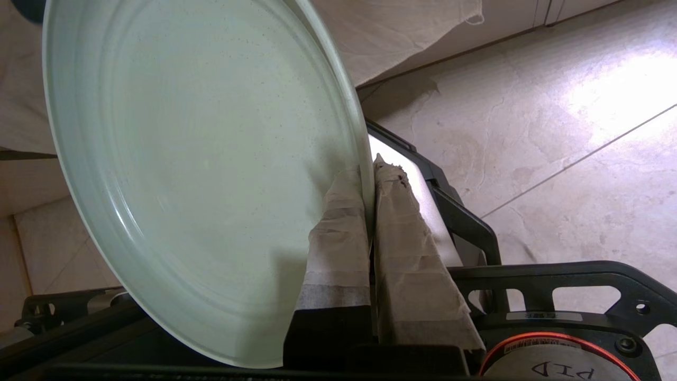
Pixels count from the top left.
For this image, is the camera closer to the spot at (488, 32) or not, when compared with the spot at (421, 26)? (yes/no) No
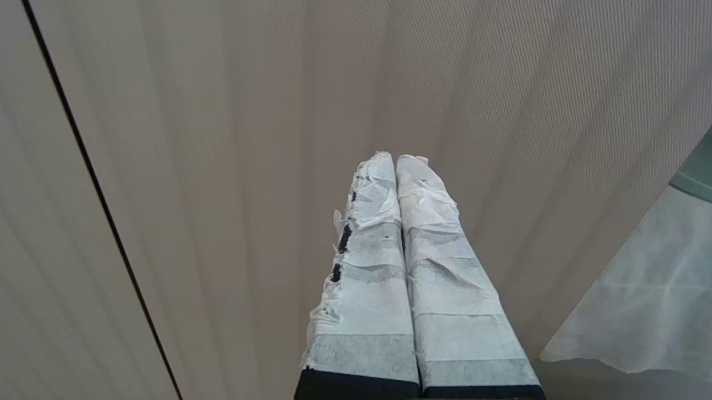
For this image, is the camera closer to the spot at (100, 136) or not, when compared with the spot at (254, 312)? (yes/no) Yes
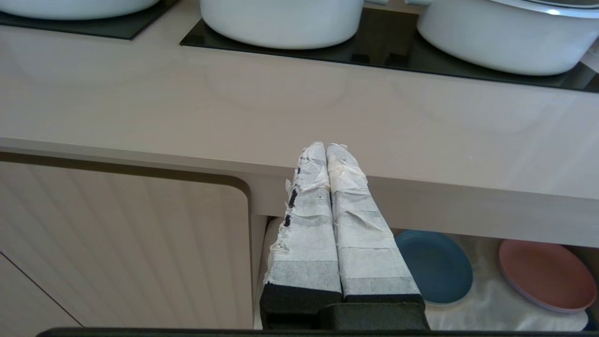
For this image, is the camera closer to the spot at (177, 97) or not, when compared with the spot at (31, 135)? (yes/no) No
